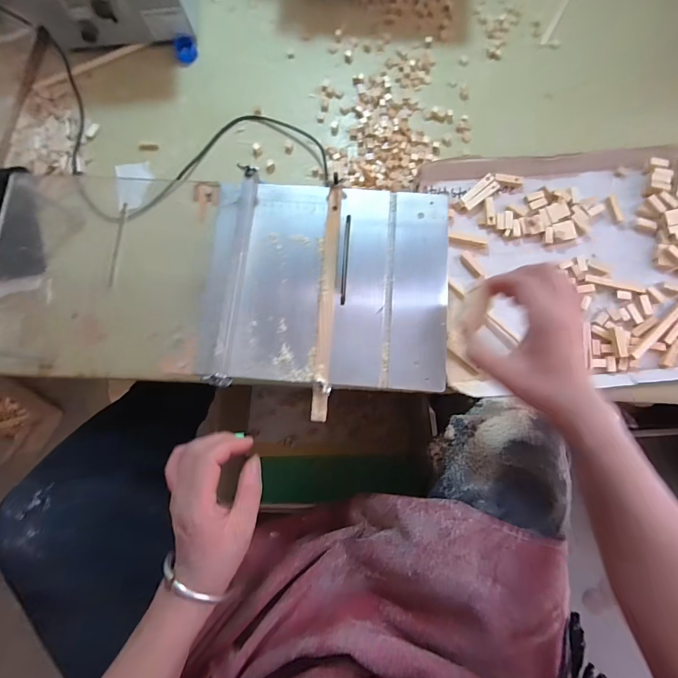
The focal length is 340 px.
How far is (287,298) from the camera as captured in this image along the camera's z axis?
1.241ft

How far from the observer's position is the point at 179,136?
51.6 centimetres

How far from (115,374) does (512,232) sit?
558mm

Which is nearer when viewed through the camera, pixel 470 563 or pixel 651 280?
pixel 470 563

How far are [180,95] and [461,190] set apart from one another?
1.480 feet

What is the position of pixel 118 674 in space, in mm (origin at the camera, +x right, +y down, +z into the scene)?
(-173, 264, 275)

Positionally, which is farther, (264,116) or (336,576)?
(264,116)

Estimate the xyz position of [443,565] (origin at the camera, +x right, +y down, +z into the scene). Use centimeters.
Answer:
(10.0, 21.6, 32.8)

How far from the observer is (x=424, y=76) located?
520 millimetres

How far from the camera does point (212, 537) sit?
29.9 cm

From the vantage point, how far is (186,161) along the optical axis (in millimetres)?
499

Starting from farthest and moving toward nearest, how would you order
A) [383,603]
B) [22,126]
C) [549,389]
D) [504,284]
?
[22,126] > [383,603] > [504,284] > [549,389]

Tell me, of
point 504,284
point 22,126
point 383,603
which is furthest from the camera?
point 22,126

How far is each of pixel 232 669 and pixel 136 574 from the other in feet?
0.65

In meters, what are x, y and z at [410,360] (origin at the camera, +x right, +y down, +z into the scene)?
(0.076, 0.022, 0.364)

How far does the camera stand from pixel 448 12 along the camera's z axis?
53.7 centimetres

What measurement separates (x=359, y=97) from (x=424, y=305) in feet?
1.20

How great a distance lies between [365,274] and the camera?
0.38m

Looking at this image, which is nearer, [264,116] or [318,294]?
[318,294]

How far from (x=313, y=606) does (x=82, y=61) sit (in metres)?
0.84

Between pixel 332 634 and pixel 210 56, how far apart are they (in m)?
0.78

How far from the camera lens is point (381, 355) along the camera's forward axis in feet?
1.20

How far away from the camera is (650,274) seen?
0.46 meters
